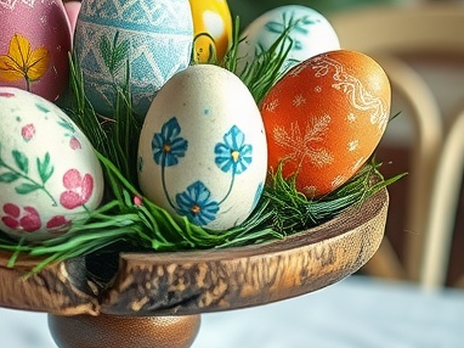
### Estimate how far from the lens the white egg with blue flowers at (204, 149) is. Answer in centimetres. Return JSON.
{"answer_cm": 68.7}

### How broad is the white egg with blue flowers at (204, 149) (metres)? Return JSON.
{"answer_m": 0.045}

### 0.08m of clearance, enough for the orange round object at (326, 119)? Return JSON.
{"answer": true}

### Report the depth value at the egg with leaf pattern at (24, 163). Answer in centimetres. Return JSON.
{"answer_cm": 68.2}

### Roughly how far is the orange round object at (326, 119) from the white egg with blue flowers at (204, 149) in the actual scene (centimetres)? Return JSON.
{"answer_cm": 6.2}

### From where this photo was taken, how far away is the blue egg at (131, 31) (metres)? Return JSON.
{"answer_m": 0.727}

